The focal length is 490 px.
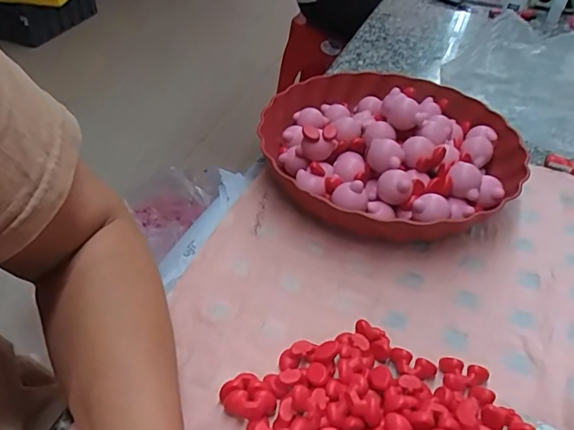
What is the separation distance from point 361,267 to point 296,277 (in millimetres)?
54

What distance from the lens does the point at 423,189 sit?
0.409 metres

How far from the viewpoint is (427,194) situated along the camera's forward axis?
38.7 cm

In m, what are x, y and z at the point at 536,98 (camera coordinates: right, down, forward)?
(0.312, -0.146, 0.613)

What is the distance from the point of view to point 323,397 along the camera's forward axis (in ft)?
0.983

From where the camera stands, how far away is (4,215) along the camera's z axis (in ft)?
0.770

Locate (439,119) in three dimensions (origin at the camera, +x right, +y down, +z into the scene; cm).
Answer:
(14.9, -9.3, 48.0)

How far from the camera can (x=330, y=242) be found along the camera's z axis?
1.368ft

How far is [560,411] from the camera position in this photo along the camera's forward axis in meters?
0.315

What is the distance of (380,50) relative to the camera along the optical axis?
71.8 centimetres

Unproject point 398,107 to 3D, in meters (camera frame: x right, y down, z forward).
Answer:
(0.107, -0.103, 0.470)

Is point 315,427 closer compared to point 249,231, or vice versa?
point 315,427

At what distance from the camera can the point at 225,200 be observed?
0.451 m

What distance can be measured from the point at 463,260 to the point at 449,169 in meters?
0.077

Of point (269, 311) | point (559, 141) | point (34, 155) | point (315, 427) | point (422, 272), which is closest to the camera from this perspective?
point (34, 155)

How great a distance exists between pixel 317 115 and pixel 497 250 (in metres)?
0.226

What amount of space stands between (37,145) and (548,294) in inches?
14.44

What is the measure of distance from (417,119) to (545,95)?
0.263 m

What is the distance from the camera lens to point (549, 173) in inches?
19.56

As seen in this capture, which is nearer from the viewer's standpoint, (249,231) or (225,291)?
(225,291)

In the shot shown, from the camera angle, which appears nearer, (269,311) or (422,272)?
(269,311)

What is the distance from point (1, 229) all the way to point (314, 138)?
274mm

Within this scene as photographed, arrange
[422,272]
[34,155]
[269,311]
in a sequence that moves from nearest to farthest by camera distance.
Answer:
1. [34,155]
2. [269,311]
3. [422,272]
